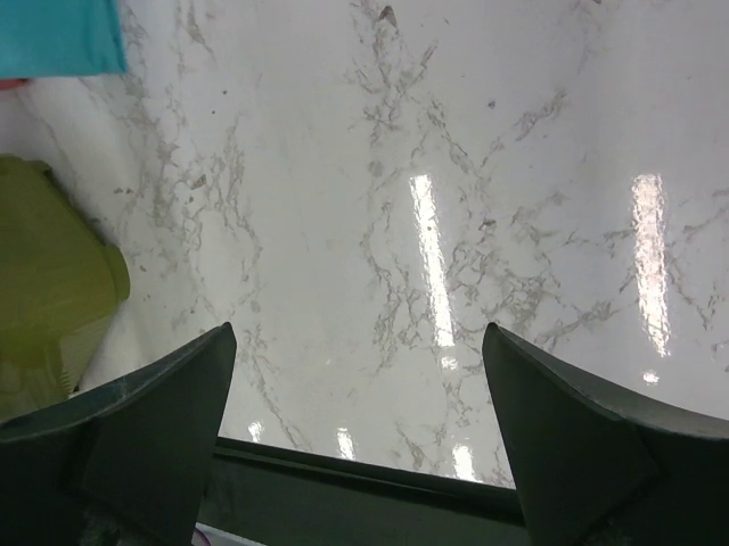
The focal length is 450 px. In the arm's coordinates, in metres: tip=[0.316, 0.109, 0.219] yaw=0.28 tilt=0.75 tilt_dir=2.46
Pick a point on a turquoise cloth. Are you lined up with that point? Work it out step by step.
Turquoise cloth: at (49, 36)
Where the gripper would land, going straight down: (490, 235)
Offset right in the picture ≈ -0.386 m
Offset up in the picture ≈ 0.162 m
Picture right, in the arm's axes = (cos(yaw), sin(yaw)) = (cos(0.28), sin(0.28)) = (0.961, 0.276)
Picture up, in the arm's axes = (-sin(yaw), cos(yaw)) = (-0.276, 0.961)
Move = offset right × picture right + offset up × picture up = -0.386 × (0.961, 0.276) + 0.162 × (-0.276, 0.961) = (-0.416, 0.049) m
Goal = tip + move = (0.316, 0.109) + (-0.416, 0.049) = (-0.100, 0.158) m
Length of the move = √((-0.416)² + 0.049²) = 0.419 m
Lined up (within 0.02 m)? 0.419 ≥ 0.02, so no
